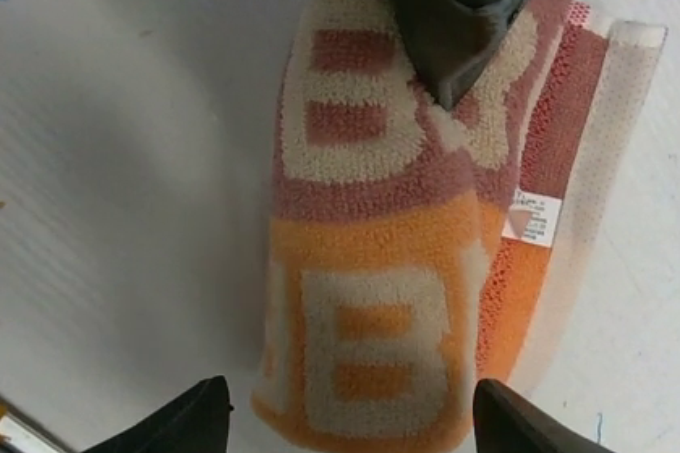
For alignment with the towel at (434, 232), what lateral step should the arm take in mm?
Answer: 19 millimetres to the right
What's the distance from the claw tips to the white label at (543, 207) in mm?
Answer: about 92 millimetres
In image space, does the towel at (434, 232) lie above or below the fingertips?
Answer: above
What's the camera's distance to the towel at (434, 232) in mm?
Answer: about 141 millimetres
